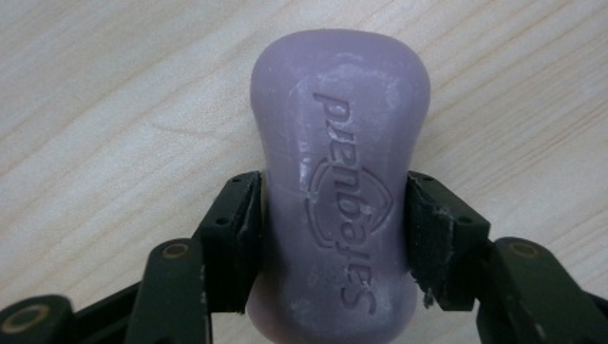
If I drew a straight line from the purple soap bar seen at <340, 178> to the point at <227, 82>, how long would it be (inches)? approx. 2.2 inches
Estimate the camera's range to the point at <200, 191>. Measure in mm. approx. 106 millimetres
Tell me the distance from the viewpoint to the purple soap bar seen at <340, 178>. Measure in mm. approx. 75 millimetres
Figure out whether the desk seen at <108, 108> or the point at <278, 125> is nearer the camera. the point at <278, 125>
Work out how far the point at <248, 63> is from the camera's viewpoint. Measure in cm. approx. 10.4 centimetres
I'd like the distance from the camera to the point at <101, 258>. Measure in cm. approx. 10.6 centimetres
